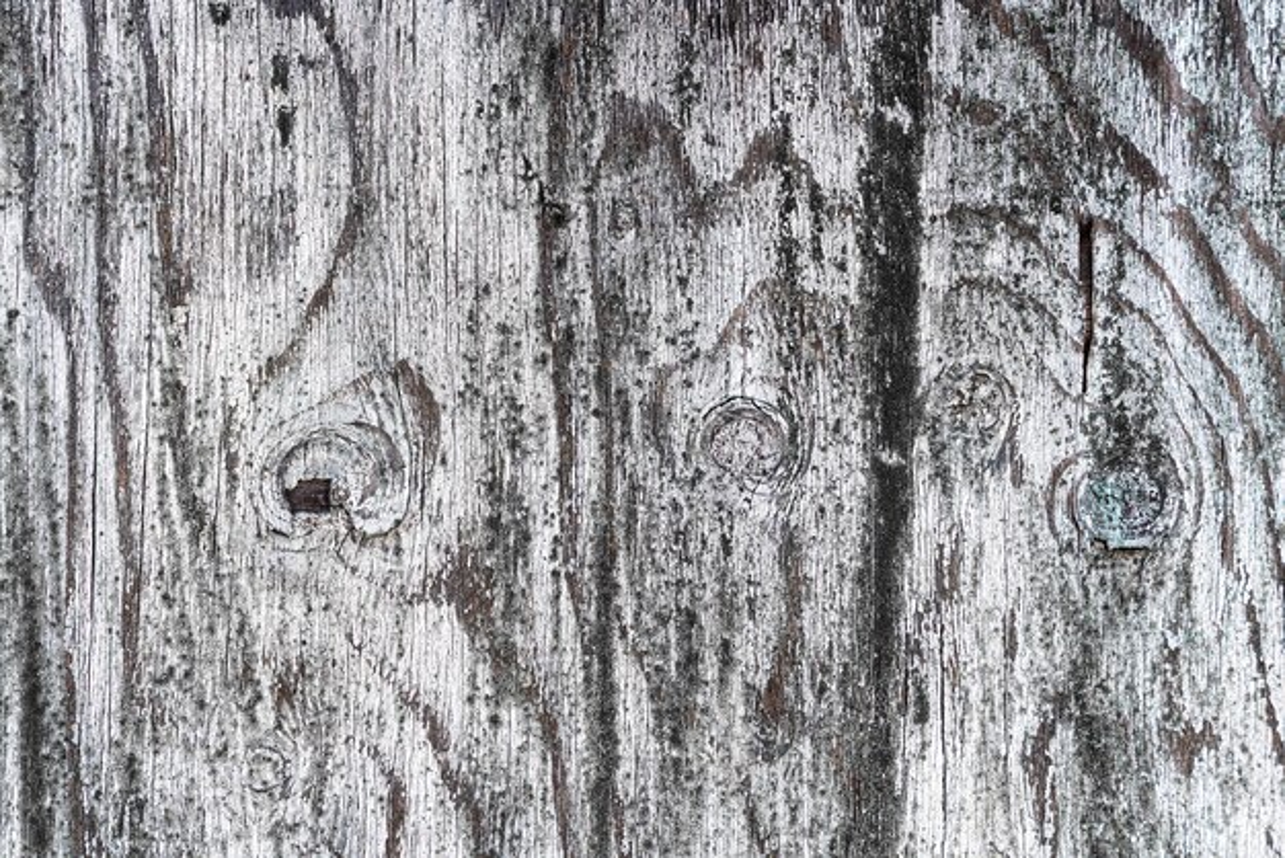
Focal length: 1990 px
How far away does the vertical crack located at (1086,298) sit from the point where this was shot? approximately 18.2 inches
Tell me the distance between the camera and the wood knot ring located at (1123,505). approximately 18.1 inches
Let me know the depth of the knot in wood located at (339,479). approximately 18.2 inches
